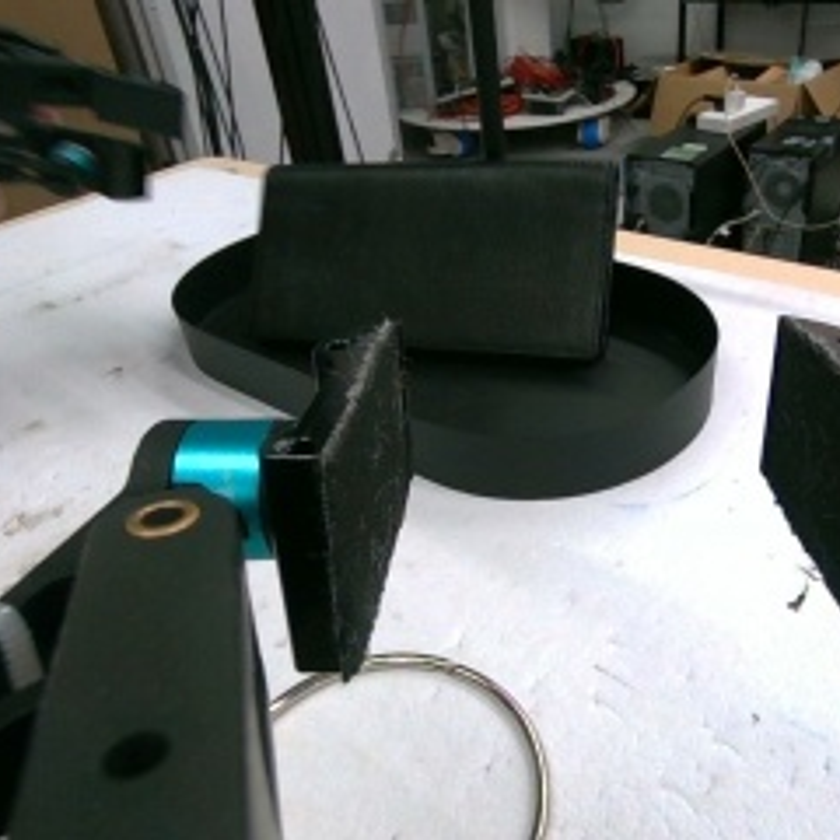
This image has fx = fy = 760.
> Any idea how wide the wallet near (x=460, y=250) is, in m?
0.089 m.
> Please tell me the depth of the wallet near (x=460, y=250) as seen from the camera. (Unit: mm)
362 mm.
